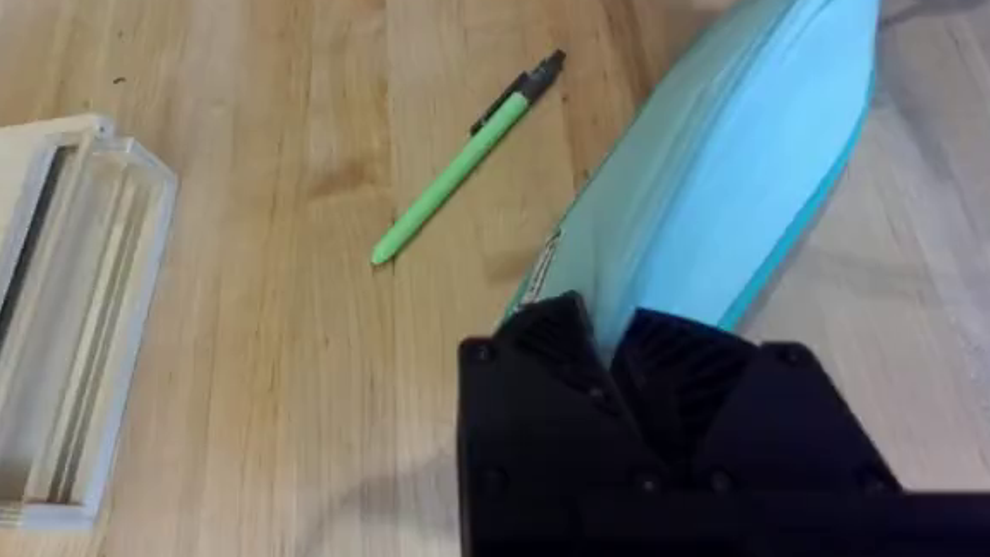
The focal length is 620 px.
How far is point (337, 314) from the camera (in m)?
0.303
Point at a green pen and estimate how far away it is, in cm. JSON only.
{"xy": [531, 83], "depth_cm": 32.0}
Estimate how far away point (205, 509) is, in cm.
28.2
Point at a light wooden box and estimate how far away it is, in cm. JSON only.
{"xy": [40, 199], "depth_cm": 29.8}
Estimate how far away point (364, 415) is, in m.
0.282
